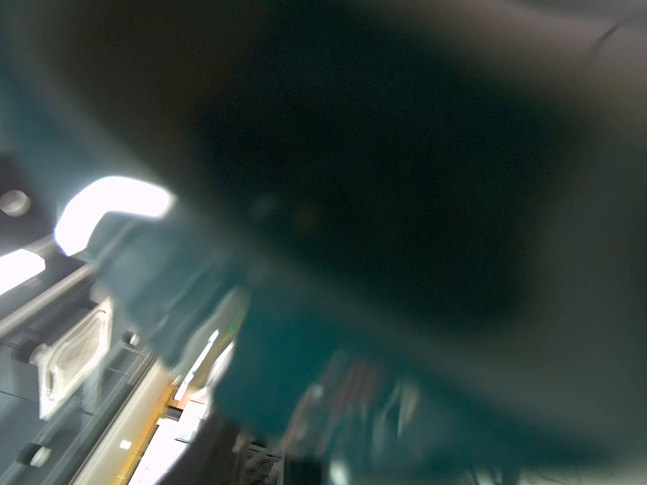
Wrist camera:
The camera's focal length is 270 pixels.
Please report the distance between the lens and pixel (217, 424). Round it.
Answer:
Maybe 3 in.
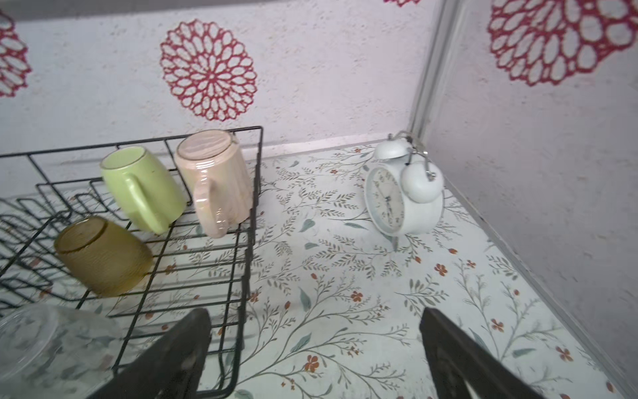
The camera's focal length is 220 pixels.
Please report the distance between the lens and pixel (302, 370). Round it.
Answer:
Maybe 10 in.
